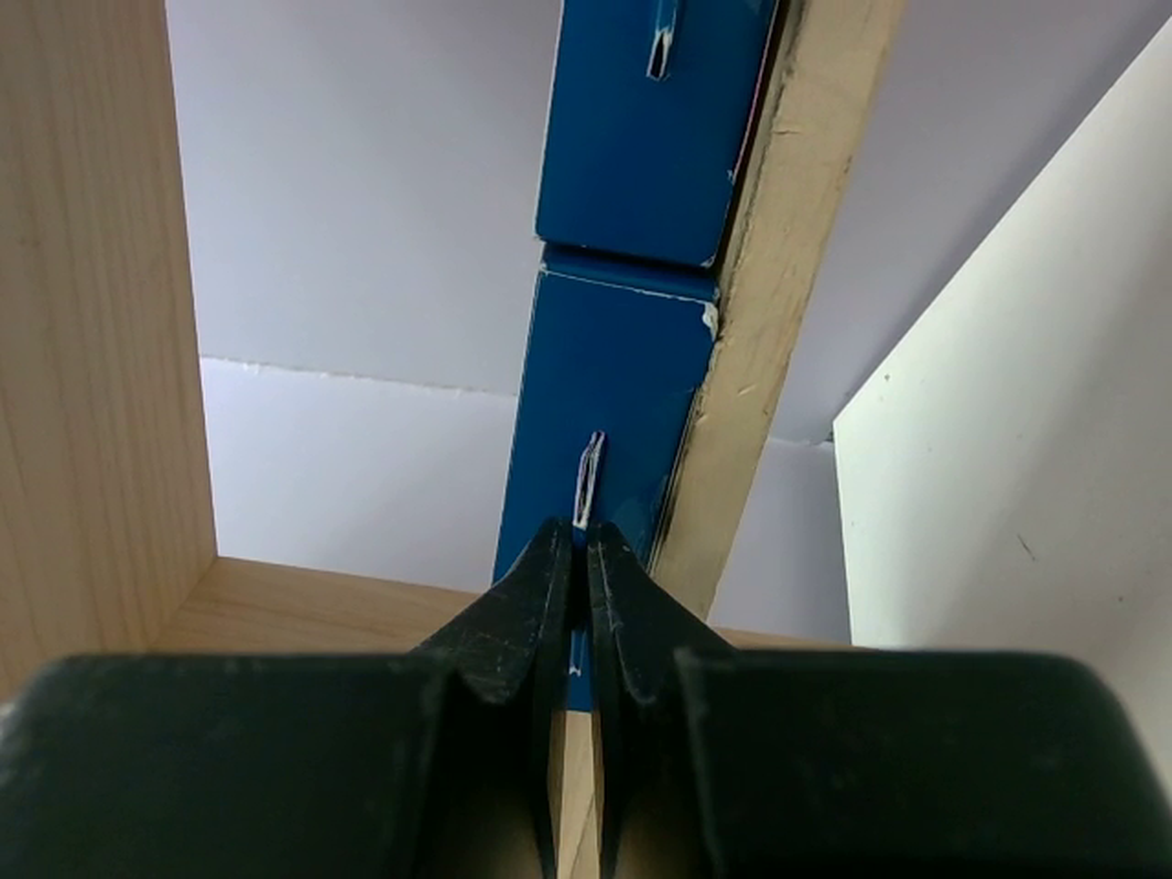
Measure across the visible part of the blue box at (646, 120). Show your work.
Physical size ≈ 3.2 cm
Edges: (551, 107), (745, 135)
Size in pixels = sqrt((745 - 551)^2 + (135 - 107)^2) = 196 px
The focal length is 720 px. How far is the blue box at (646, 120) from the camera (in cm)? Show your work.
Depth = focal length * physical size / size in pixels = 720 * 3.2 / 196 = 11.8 cm
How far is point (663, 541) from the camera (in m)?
0.15
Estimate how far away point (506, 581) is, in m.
0.11
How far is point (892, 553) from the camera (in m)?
0.48
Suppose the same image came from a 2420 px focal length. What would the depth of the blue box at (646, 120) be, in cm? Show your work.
Depth = focal length * physical size / size in pixels = 2420 * 3.2 / 196 = 39.5 cm
